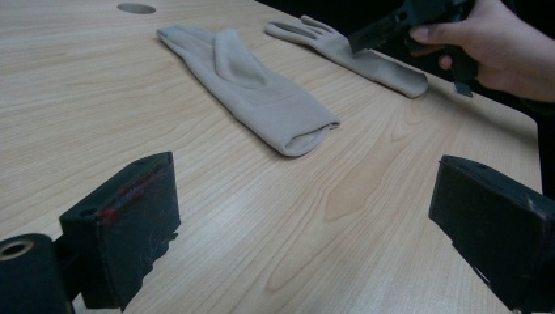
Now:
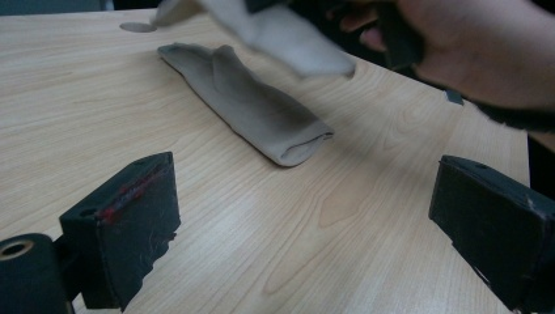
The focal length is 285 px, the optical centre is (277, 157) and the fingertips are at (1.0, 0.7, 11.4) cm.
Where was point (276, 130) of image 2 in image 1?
[280, 118]
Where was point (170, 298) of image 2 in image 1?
[167, 295]
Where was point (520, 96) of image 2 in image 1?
[549, 95]
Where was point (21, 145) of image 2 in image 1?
[10, 128]
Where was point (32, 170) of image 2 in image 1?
[21, 155]
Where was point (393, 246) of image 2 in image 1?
[401, 243]
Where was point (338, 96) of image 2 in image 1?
[344, 84]
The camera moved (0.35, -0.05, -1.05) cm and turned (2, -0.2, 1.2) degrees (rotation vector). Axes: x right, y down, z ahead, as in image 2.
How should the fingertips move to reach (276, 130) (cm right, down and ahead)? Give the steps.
Match in image 1: (280, 118)
Lens distortion: small
Without the rotation = (280, 118) rotated by (-2, 0.2, -1.2) degrees = (280, 128)
Disparity in x = 280 - 276 = 4 px, too small to triangulate
Depth by eye ~ 26.2 cm
Right of the camera = (x - centre x) * depth / focal length = (276 - 277) * 26.2 / 285 = -0.1 cm
Down from the camera = (y - centre y) * depth / focal length = (130 - 157) * 26.2 / 285 = -2.5 cm
Offset = (right, down, depth) - fingertips = (-0.1, -2.5, 26.2) - (1.0, 0.7, 11.4) = (-1.1, -3.2, 14.8) cm
Would closing now pinch that exact spot? no
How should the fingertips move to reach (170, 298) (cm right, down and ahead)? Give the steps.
Match in image 1: (167, 295)
Lens distortion: small, but the shift is too small to rely on once the turn is undone
Depth by eye ~ 13.4 cm
Right of the camera = (x - centre x) * depth / focal length = (170 - 277) * 13.4 / 285 = -5.0 cm
Down from the camera = (y - centre y) * depth / focal length = (298 - 157) * 13.4 / 285 = 6.6 cm
Offset = (right, down, depth) - fingertips = (-5.0, 6.6, 13.4) - (1.0, 0.7, 11.4) = (-6.0, 5.9, 2.0) cm
Would closing now pinch that exact spot? no
